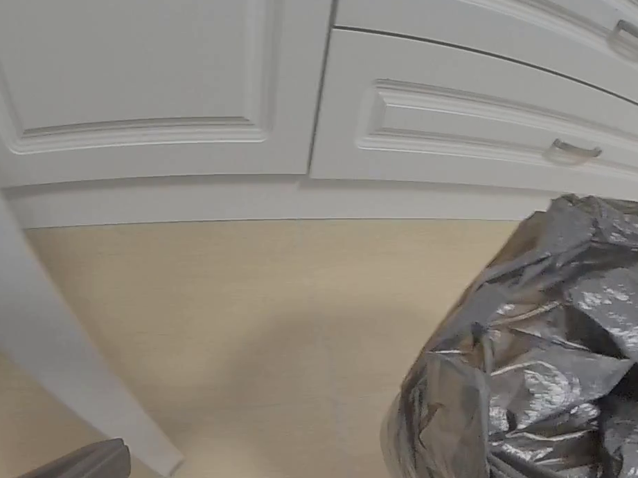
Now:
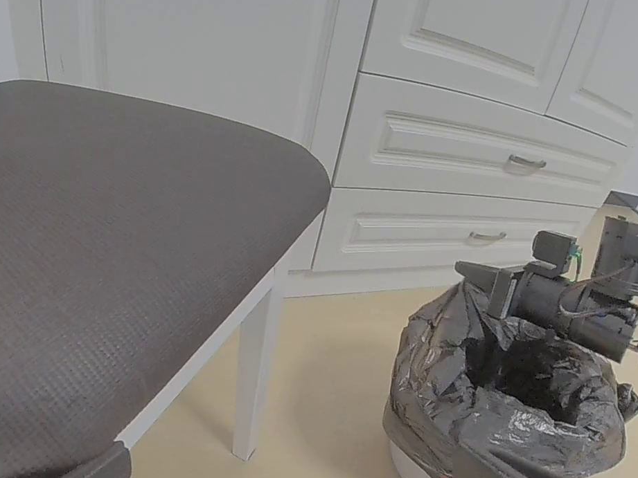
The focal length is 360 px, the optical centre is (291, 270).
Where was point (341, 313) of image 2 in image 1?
[356, 247]
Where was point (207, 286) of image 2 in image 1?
moved
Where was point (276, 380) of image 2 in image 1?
[236, 344]
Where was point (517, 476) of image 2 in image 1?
on the gripper
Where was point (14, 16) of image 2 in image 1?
out of view
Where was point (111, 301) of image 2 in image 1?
out of view
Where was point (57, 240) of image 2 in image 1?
out of view
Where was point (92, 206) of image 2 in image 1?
out of view
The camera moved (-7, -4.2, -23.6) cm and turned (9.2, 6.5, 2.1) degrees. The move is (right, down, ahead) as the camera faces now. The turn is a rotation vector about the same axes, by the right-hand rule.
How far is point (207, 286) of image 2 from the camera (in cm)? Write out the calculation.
In image 1: it moved, so can't triangulate
Depth ~ 12.1 cm
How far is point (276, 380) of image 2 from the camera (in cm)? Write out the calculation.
In image 1: (236, 344)
Lens distortion: small
Without the rotation = (236, 344) rotated by (-9.2, -6.5, -2.1) degrees = (193, 413)
Disparity in x = 193 - 276 = -83 px
Pixels from centre = 193 - 291 = -98 px
Depth = (focal length * move right - pixels from centre * move ahead) / disparity = (360 * (-7) - (-98) * (-23.6)) / (-83) = (-2520 - 2312.8) / (-83) = -4832.8 / (-83) = 58.2 cm
